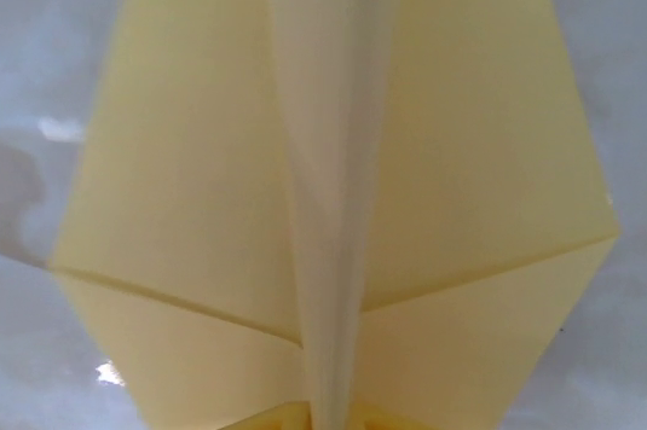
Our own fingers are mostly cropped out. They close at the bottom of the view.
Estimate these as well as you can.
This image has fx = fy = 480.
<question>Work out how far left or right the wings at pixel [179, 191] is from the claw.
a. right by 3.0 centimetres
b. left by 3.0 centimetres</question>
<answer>b</answer>
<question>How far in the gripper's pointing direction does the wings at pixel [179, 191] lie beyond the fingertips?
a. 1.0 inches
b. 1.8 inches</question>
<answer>a</answer>
